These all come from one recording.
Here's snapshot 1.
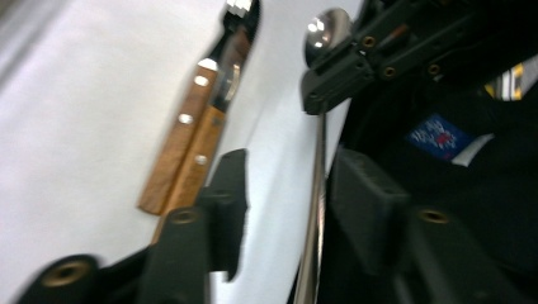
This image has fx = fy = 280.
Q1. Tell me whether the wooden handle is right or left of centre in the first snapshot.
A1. Left

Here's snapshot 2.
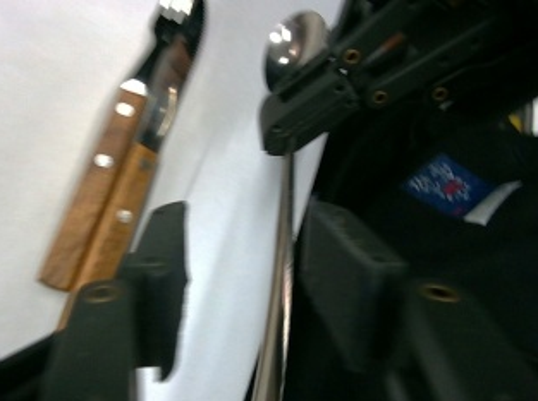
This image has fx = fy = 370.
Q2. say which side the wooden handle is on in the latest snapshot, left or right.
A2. Left

